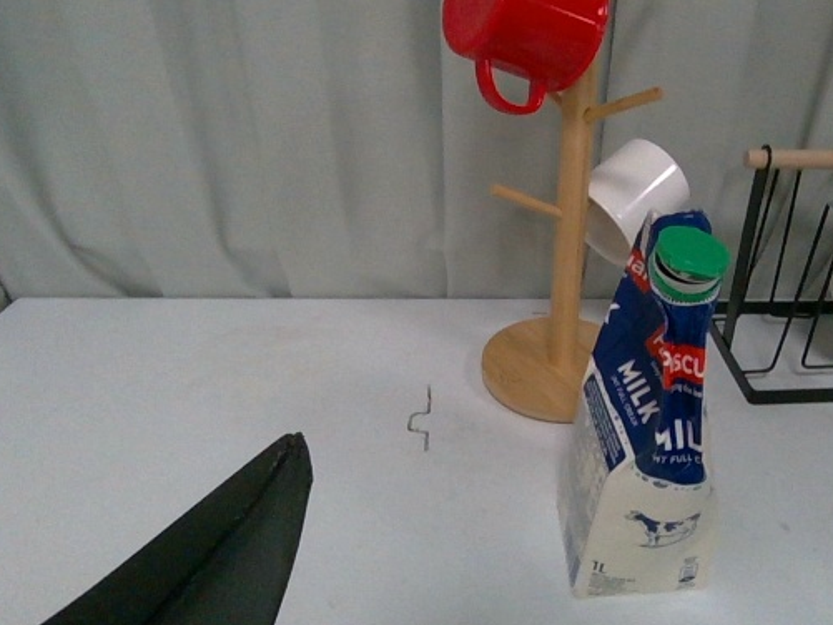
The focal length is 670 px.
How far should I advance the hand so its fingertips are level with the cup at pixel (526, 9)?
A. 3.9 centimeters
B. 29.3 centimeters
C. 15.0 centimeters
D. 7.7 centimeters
B

